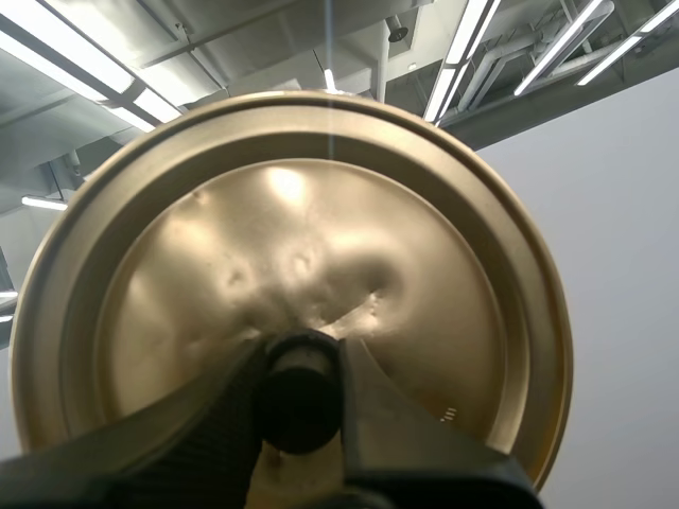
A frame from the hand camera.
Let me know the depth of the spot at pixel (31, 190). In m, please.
3.309

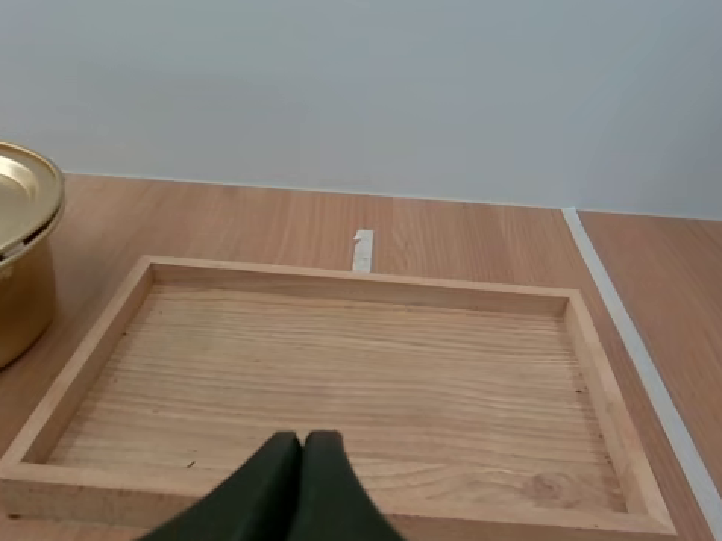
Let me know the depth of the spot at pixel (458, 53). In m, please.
0.422

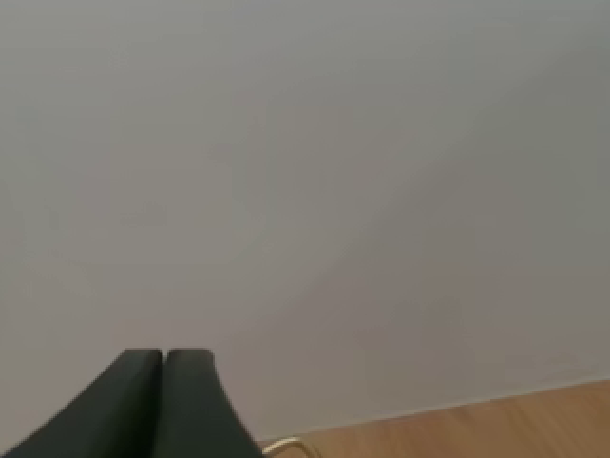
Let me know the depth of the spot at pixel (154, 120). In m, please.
0.496

